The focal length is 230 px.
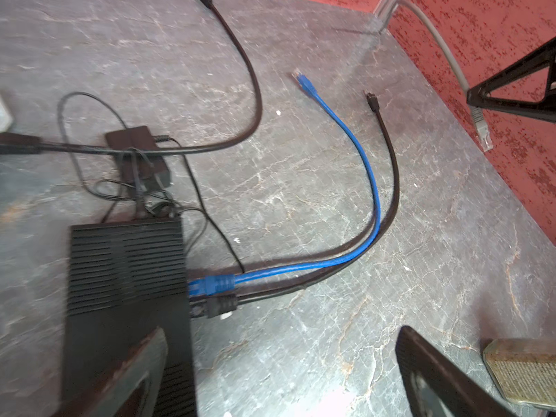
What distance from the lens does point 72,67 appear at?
239 mm

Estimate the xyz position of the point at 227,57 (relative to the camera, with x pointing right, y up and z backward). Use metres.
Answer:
(-0.071, 0.199, -0.331)

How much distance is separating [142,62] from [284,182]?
8.30 inches

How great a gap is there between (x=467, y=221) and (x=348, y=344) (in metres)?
0.30

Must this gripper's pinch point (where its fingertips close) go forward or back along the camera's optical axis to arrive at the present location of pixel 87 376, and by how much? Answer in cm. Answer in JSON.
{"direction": "forward", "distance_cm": 3.3}

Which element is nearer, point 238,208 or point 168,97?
point 238,208

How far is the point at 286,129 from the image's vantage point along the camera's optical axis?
1.025ft

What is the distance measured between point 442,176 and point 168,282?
44.5 cm

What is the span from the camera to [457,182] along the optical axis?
0.41 m

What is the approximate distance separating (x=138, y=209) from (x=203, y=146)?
9.7 centimetres

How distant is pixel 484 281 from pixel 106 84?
0.52 m

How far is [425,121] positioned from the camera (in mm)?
464

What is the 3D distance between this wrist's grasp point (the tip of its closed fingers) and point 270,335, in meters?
0.12

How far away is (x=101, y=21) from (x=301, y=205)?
1.023ft

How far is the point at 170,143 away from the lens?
24.3 centimetres

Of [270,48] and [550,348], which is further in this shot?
[270,48]

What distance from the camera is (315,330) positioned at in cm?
21.5

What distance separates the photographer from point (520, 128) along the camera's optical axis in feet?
1.60

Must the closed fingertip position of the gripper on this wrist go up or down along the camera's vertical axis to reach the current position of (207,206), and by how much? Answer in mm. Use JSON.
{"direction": "up", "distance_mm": 52}

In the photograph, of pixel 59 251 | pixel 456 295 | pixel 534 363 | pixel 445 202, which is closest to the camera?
pixel 59 251

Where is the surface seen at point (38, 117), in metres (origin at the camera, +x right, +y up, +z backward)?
(-0.209, 0.074, -0.207)

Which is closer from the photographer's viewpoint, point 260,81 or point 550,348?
point 550,348

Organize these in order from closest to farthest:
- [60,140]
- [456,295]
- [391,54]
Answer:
[60,140]
[456,295]
[391,54]

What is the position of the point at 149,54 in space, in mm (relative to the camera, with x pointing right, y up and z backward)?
(-154, 174, -284)

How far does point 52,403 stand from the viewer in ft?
0.47

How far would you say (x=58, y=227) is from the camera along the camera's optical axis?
0.18 meters

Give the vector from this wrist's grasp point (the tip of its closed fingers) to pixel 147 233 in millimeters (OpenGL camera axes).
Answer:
(-91, 34, -70)
